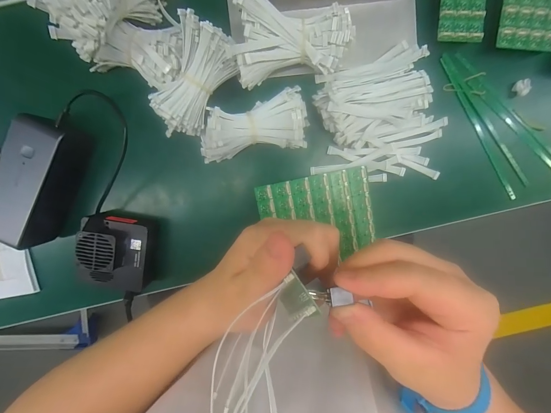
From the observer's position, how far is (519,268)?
1.430 meters

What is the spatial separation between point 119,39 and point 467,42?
1.165 ft

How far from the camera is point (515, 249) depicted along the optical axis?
4.638ft

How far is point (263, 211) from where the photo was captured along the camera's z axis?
307 millimetres

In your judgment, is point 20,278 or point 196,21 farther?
point 20,278

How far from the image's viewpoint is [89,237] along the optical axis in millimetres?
277

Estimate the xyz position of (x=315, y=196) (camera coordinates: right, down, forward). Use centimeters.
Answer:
(4.5, -1.2, 30.5)

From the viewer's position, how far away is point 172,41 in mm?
264

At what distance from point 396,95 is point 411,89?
16mm

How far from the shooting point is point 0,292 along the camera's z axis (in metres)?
0.332

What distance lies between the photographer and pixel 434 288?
15.0cm

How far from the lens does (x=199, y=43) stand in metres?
0.247

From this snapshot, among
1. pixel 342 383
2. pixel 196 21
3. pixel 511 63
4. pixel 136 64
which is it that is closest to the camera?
pixel 342 383

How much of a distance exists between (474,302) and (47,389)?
34.4cm

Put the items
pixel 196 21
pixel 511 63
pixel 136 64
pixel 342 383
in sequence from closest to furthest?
pixel 342 383
pixel 196 21
pixel 136 64
pixel 511 63

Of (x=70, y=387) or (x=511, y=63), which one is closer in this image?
(x=70, y=387)

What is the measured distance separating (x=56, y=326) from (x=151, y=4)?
146.3cm

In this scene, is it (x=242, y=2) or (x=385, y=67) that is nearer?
(x=242, y=2)

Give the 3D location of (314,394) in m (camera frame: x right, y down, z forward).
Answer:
(0.030, 0.146, 0.210)

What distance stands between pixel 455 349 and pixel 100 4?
34.9cm

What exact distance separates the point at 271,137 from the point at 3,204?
269 millimetres

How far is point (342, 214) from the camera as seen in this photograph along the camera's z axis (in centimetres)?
31.0

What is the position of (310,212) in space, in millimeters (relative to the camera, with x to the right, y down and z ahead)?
(39, 7, 307)
